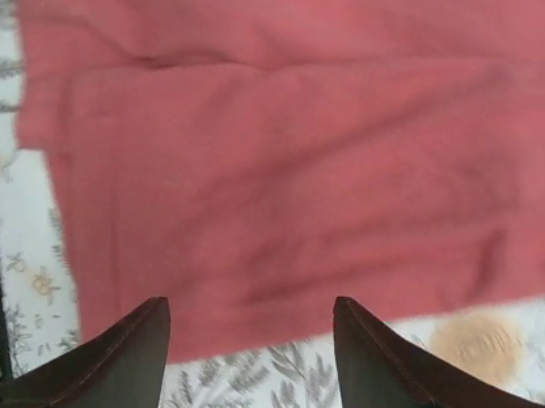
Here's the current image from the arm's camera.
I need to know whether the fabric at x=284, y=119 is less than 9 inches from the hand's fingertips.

Yes

